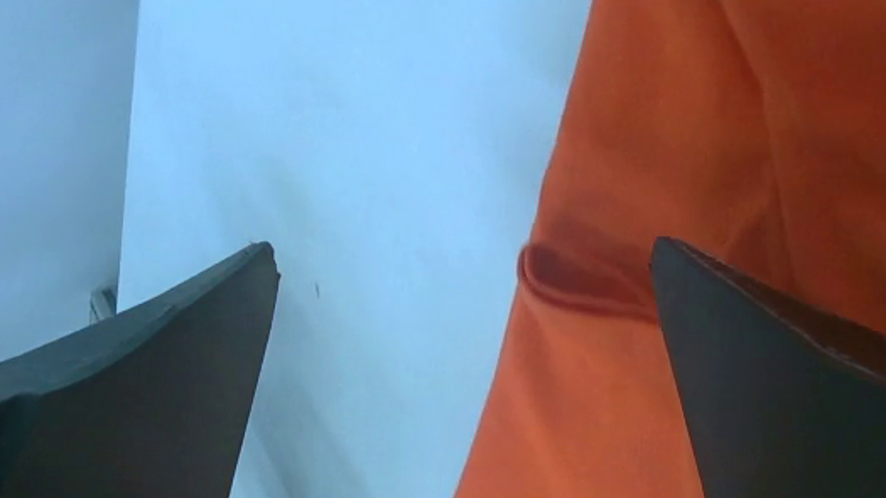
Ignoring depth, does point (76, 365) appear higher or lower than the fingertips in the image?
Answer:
lower
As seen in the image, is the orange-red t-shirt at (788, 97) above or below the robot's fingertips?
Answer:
above
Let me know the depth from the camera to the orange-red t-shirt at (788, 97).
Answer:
13.9 centimeters
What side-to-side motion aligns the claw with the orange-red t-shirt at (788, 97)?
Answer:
right 6.7 centimeters
